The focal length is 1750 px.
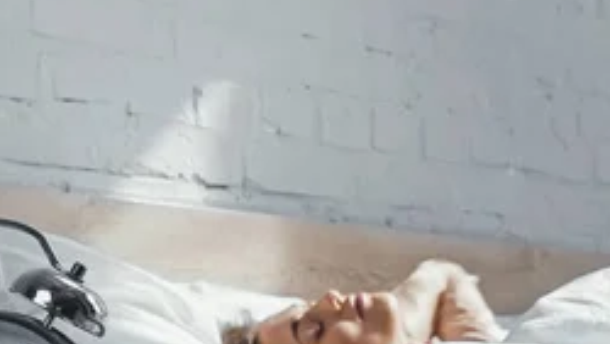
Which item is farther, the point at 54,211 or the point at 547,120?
the point at 547,120

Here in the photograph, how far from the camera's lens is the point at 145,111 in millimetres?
2637

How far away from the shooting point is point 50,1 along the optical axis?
2522 mm

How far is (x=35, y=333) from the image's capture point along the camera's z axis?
0.90 meters

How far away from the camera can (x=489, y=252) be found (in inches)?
122

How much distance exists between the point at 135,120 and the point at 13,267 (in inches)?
18.0

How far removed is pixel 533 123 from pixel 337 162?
58cm

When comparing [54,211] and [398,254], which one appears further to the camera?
[398,254]

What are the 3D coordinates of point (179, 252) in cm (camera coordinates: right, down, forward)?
(-18, 12, 256)

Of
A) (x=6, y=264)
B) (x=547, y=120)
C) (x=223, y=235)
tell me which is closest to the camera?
(x=6, y=264)

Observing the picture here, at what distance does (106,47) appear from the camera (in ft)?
8.49

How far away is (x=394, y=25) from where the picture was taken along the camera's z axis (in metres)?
3.10

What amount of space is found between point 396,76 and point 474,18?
0.28m

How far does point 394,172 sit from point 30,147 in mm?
804

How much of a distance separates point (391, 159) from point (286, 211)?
0.29 m

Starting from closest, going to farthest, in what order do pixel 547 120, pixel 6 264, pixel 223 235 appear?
pixel 6 264
pixel 223 235
pixel 547 120

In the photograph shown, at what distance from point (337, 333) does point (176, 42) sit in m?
0.61

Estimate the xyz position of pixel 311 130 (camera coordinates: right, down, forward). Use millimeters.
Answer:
(10, -69, 2916)

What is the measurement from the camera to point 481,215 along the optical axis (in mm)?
3242

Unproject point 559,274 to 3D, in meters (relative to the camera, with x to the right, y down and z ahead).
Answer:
(0.46, 0.19, 3.24)

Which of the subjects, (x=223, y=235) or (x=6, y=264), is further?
(x=223, y=235)

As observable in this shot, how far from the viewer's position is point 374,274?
288 centimetres

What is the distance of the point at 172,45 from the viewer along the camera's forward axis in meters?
2.69
